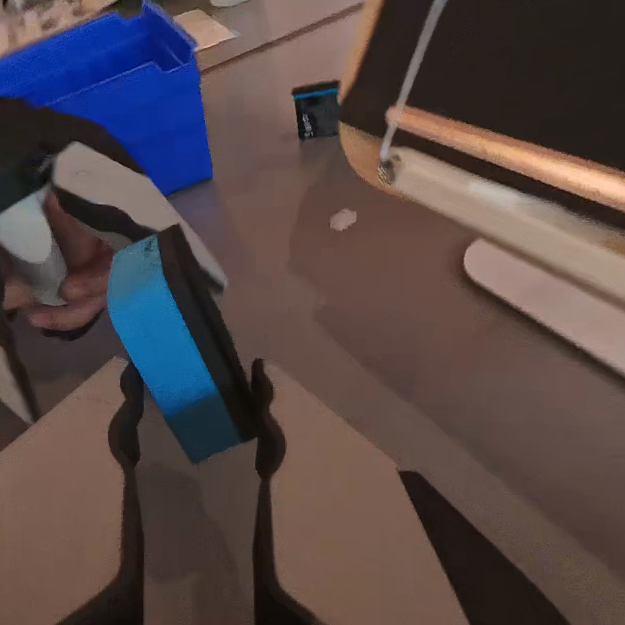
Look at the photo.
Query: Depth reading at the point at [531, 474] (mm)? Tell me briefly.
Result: Close to 236 millimetres.
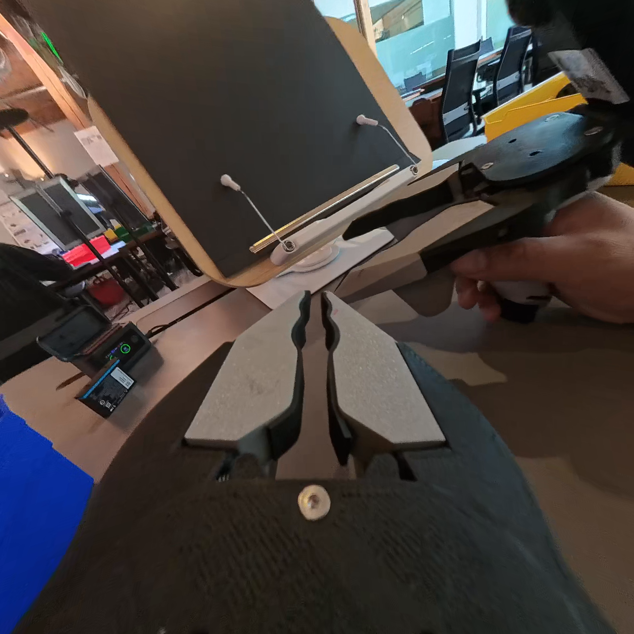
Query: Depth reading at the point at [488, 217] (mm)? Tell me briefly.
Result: Close to 127 millimetres.
